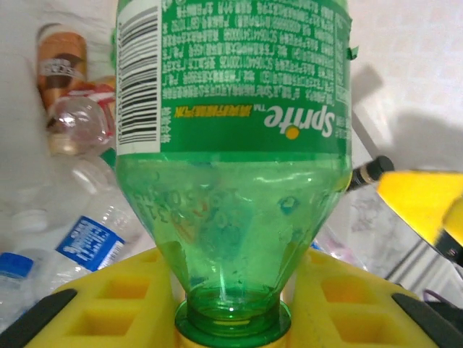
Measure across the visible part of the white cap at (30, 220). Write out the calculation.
Physical span ≈ 2.4 cm
Edges: (30, 209), (30, 233)
Span in pixels = 233 − 209 = 24 px
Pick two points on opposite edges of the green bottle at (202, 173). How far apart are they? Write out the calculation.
Physical span ≈ 5.6 cm
Edges: (116, 174), (350, 173)
Span in pixels = √((350 − 116)² + (174 − 173)²) = 234 px
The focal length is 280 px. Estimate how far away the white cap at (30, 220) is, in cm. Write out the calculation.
Distance = focal length × physical span / span in pixels = 280 × 2.4 / 24 = 28.0 cm
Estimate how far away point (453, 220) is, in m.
0.120
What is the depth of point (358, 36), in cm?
64.3
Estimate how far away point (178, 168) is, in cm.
5.8
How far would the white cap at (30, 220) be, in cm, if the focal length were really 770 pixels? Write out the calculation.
Distance = focal length × physical span / span in pixels = 770 × 2.4 / 24 = 77.0 cm
